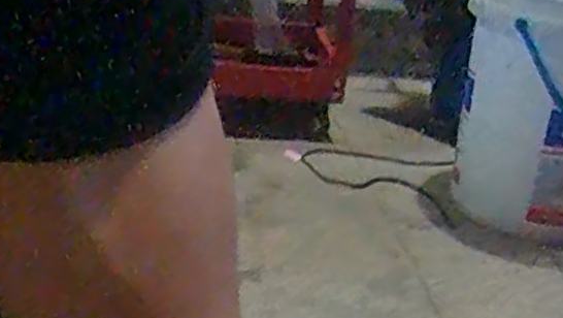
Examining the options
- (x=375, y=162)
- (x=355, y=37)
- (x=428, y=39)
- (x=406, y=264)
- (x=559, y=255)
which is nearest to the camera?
(x=406, y=264)

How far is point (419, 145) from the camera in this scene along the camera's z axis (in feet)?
4.32

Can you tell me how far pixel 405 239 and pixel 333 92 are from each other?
360 mm

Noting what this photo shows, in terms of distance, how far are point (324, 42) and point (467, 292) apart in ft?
2.03

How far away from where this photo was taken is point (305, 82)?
1364mm

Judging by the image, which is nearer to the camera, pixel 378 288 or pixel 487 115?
pixel 378 288

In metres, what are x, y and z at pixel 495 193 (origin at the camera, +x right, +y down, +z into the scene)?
(0.327, 0.053, 1.137)

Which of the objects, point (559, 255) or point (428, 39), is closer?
point (559, 255)

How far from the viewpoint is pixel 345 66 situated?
133.9 cm

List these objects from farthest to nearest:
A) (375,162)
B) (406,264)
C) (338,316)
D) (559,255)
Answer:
(375,162), (559,255), (406,264), (338,316)

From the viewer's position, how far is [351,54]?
134.8 cm

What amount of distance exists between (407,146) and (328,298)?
0.47 metres

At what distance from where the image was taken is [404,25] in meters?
1.65

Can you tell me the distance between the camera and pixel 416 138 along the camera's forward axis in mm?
1330

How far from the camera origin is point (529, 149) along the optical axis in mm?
1010

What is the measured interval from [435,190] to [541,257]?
0.618 ft

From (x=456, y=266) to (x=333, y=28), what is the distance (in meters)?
0.57

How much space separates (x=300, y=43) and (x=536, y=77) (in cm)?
52.8

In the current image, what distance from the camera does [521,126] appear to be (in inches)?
40.47

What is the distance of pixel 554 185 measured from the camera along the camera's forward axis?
103.2 centimetres

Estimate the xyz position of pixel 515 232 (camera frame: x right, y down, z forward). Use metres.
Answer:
(0.355, 0.112, 1.131)

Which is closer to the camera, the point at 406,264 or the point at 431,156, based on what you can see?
the point at 406,264

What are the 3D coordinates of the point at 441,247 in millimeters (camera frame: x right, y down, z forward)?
(213, 117, 992)
